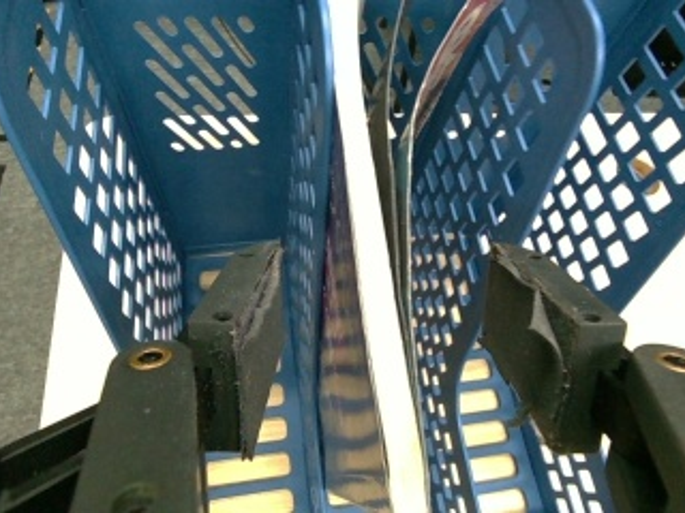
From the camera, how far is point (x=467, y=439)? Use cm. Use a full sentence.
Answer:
The camera is separated from point (x=467, y=439) by 34.9 centimeters.
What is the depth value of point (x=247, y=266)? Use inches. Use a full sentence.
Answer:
The depth of point (x=247, y=266) is 3.7 inches.
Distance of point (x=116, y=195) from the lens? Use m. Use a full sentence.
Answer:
The range from the camera to point (x=116, y=195) is 0.211 meters.
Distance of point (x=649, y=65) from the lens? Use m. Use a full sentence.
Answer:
Looking through the camera, point (x=649, y=65) is about 0.219 meters away.
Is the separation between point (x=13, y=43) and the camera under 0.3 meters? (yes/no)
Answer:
Yes
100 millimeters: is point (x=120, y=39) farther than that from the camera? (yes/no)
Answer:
Yes
